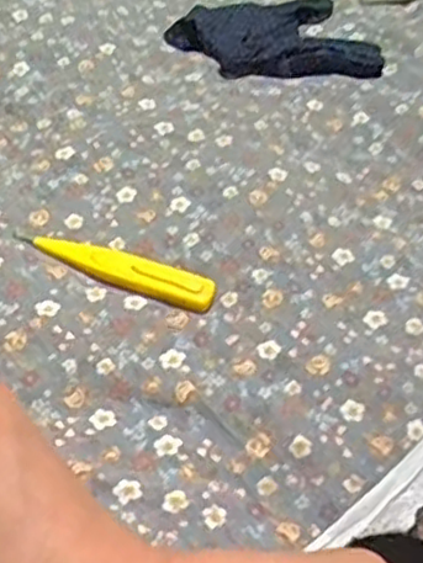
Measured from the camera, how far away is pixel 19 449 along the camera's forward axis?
9.63 inches

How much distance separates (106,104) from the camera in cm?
57.9

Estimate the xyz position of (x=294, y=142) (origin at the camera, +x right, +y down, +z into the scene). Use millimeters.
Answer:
(58, -98, 566)

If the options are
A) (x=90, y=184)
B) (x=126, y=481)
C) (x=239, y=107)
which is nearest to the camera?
(x=126, y=481)

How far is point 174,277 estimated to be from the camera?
1.539 feet

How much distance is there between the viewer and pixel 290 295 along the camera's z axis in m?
0.480

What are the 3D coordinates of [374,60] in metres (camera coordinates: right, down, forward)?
(0.128, -0.174, 0.633)

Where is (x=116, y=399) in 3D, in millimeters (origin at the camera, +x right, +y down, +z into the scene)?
(-51, 63, 437)

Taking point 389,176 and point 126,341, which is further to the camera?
point 389,176

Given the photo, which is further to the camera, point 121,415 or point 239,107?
point 239,107

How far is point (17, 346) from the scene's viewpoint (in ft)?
1.458

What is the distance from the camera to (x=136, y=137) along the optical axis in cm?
54.5

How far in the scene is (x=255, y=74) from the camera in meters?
0.622

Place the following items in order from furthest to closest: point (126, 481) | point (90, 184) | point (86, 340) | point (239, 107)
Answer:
point (239, 107) → point (90, 184) → point (86, 340) → point (126, 481)

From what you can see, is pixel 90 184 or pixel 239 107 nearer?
pixel 90 184

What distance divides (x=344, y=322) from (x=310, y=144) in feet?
0.500

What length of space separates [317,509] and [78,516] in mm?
200

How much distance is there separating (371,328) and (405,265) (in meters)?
0.055

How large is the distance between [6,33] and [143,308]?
0.947 ft

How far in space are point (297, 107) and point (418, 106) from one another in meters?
0.090

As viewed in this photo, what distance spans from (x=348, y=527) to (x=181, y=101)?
321 millimetres

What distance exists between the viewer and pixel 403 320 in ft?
1.579

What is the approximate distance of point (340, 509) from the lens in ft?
1.377
